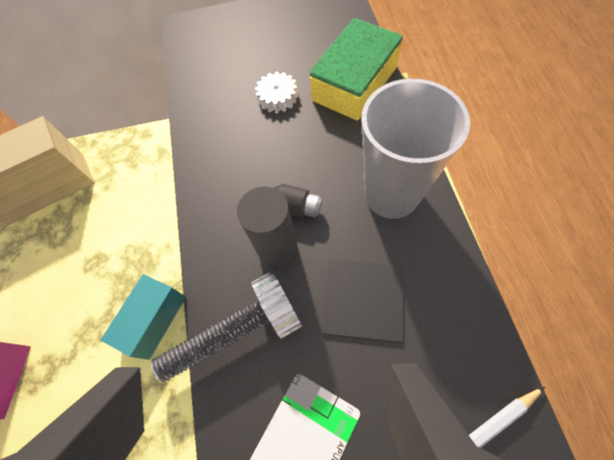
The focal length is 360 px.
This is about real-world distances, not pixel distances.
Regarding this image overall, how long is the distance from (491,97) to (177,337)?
1588 mm

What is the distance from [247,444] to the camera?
261mm

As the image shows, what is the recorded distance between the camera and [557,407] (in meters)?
1.02

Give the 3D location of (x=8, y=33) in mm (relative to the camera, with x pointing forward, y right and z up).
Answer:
(600, -494, 326)

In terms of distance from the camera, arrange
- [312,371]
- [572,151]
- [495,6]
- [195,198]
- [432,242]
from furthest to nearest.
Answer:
[495,6] > [572,151] > [195,198] > [432,242] > [312,371]

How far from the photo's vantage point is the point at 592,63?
1514 mm

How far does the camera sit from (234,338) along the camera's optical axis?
267 millimetres

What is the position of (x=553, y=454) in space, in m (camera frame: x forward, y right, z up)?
(0.247, 0.167, -0.153)

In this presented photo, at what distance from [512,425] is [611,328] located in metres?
1.15

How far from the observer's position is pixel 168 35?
44.2 centimetres

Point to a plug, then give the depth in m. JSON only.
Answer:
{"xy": [300, 200], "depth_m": 0.310}

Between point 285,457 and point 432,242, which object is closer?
point 285,457

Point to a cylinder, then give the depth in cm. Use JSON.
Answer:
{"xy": [269, 226], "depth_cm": 24.0}

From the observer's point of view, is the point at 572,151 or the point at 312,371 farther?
the point at 572,151

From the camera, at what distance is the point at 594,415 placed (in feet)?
3.31

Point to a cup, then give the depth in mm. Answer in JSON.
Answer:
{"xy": [410, 133], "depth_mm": 294}

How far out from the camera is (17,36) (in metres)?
0.61

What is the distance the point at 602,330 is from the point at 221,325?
1.28m

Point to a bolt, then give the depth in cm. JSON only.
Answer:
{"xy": [230, 330], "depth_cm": 26.5}

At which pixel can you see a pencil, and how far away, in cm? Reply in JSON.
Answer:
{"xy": [504, 418], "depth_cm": 25.0}

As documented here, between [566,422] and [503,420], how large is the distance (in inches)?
40.84

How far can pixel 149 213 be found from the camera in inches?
13.53

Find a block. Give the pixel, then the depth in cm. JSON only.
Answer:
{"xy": [143, 318], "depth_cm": 27.1}
